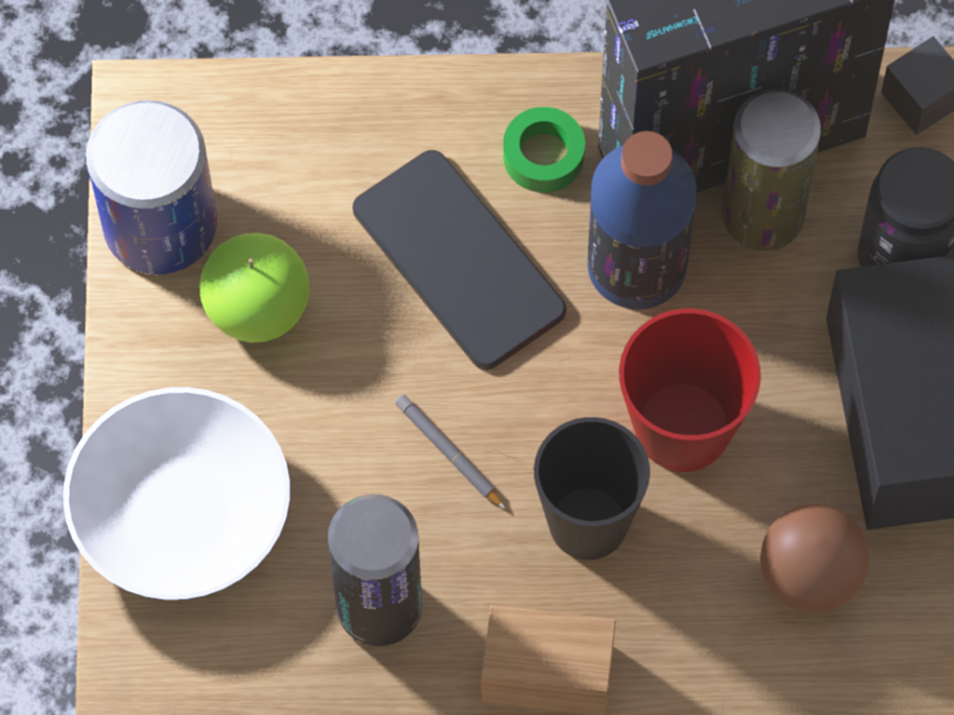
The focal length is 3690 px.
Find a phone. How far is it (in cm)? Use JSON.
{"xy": [459, 259], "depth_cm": 236.4}
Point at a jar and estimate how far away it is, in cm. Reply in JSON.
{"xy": [909, 209], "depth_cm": 226.8}
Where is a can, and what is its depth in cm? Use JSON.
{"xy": [152, 186], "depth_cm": 227.2}
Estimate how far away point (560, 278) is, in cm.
236.7
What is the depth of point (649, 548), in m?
2.296
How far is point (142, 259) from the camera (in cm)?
234.4
